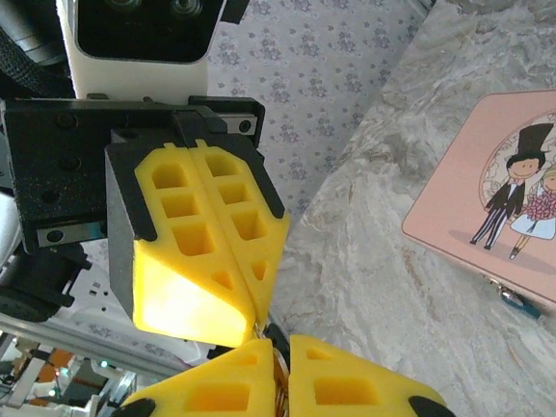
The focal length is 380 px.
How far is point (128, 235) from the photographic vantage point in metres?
0.105

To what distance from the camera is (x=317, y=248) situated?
688 mm

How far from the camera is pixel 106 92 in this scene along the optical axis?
5.14 inches

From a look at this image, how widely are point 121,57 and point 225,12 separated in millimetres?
38

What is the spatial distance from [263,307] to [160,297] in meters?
0.029

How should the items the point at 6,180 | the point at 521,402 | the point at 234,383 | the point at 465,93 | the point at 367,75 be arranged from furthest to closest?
the point at 367,75 > the point at 465,93 > the point at 521,402 > the point at 6,180 > the point at 234,383

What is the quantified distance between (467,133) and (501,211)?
11.3 cm

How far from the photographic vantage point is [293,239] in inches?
30.90

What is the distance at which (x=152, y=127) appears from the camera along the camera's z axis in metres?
0.136

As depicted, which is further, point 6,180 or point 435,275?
point 435,275

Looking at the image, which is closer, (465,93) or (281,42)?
(465,93)

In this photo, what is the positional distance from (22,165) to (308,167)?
0.759 m

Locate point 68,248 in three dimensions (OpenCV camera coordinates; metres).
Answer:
(-0.249, 0.048, 0.444)

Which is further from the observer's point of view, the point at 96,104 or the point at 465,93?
the point at 465,93

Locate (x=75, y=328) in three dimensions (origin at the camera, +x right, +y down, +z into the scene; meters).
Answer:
(-0.430, 0.256, 0.789)

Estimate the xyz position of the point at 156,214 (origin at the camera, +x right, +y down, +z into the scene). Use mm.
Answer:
(-34, 2, 106)

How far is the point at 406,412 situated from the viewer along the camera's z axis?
5.8cm

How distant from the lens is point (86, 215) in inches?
6.00

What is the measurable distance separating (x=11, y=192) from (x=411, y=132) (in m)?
0.561

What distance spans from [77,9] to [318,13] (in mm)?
780

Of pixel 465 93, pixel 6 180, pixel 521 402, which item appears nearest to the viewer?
pixel 6 180

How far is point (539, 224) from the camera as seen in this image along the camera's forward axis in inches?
11.32

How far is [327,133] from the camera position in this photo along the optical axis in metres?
0.855
